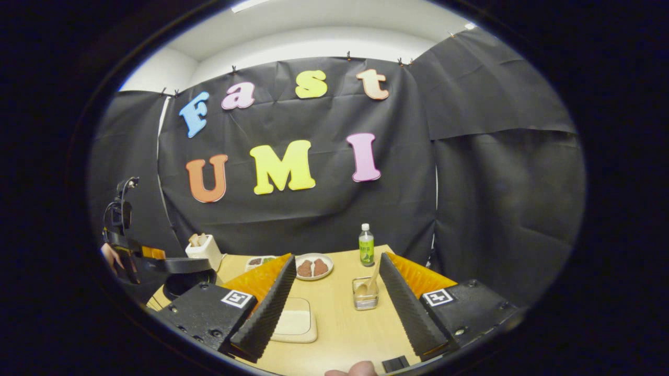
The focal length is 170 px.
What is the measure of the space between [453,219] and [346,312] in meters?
0.82

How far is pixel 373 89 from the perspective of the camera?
90.9 centimetres

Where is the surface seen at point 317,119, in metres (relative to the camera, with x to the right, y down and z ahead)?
(-0.105, -0.483, 0.904)

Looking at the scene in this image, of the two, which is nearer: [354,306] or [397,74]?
[354,306]

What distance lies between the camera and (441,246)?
89.0 centimetres

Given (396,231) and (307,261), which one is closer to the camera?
(307,261)

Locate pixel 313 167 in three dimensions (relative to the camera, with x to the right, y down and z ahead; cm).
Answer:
(-12.4, -15.6, 93.3)

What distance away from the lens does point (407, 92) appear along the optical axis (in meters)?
0.91

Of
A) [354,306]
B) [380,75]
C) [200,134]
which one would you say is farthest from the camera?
[380,75]

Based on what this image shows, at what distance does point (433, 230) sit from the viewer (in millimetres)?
977

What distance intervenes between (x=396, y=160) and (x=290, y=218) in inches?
29.35

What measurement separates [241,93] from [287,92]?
31.4 cm

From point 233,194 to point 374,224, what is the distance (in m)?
0.86

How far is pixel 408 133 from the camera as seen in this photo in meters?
0.94

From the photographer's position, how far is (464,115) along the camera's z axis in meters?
0.60

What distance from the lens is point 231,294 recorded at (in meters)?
0.06

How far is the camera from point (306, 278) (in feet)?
1.94

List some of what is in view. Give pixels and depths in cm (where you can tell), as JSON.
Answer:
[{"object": "holder", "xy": [366, 300], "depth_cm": 39.9}, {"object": "shallow tray", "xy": [295, 321]}]
